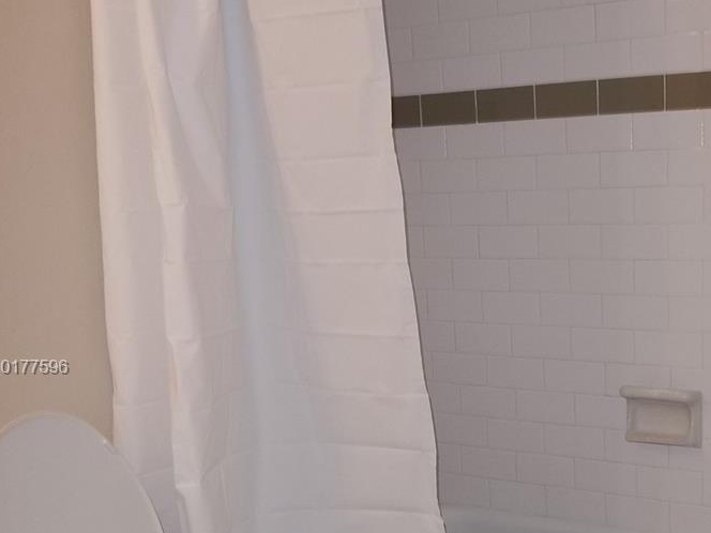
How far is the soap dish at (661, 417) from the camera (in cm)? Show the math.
Edge pixels: (625, 417), (703, 417)
Actual size ≈ 17.6 cm
Size in pixels = 703 - 625 = 78 px
Focal length ≈ 1000 px
Depth = focal length × actual size / size in pixels = 1000 × 17.6 / 78 = 225.6 cm
